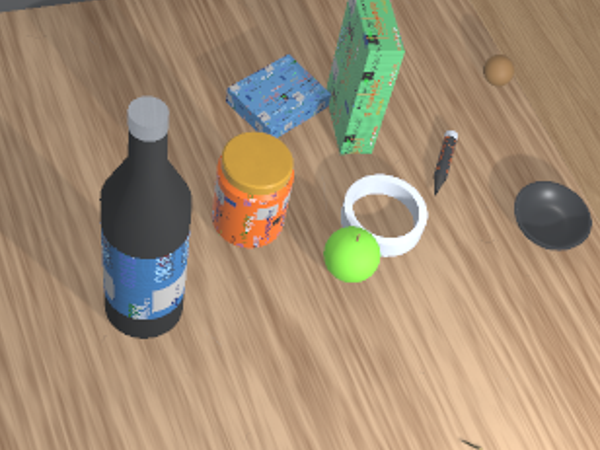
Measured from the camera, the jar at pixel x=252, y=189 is 1006 mm away.
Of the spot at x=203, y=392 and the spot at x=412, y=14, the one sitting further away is the spot at x=412, y=14.
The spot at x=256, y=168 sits 1014 mm from the camera.
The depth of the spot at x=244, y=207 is 1027 mm.
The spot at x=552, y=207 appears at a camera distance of 1181 mm.
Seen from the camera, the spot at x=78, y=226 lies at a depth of 1079 mm.
